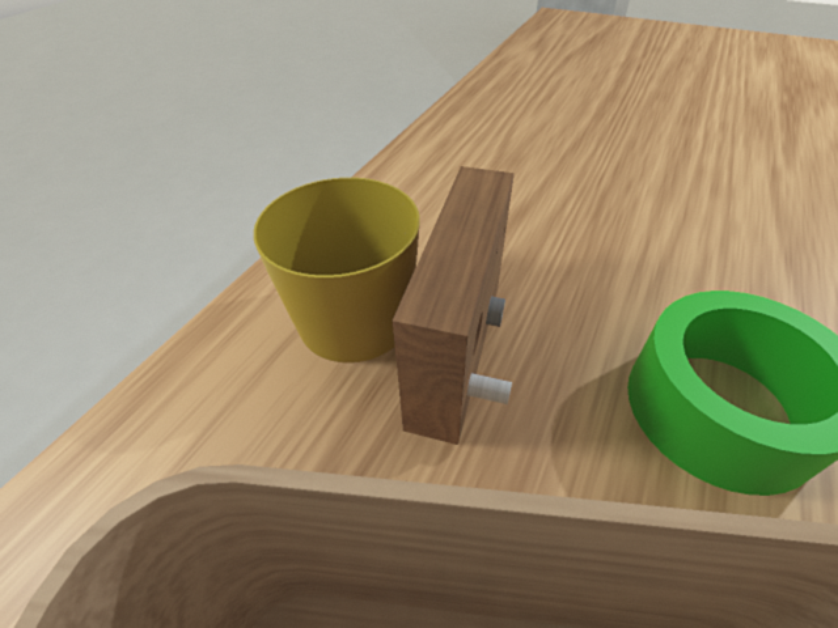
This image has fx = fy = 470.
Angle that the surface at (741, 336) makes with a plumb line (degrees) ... 0
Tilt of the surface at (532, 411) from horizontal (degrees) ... 0
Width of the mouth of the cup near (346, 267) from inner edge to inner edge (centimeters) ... 9.4
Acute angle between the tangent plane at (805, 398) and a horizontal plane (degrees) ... 90
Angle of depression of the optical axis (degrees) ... 47
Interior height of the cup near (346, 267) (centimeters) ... 7.7
